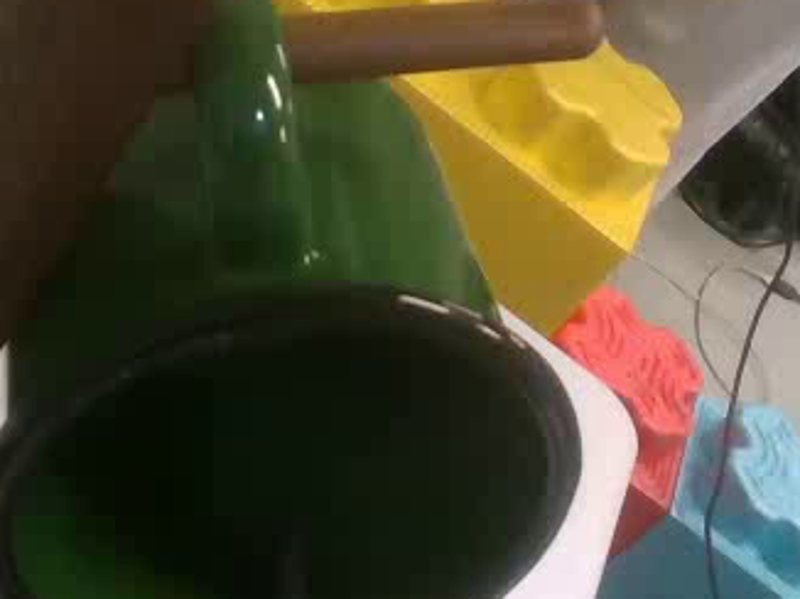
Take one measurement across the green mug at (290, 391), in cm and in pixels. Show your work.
True size: about 8.9 cm
Edges: (70, 260), (547, 544)
Size in the image = sqrt((547 - 70)^2 + (544 - 260)^2) = 555 px
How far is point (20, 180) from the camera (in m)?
0.204
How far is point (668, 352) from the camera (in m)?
1.132
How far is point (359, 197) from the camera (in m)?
0.219
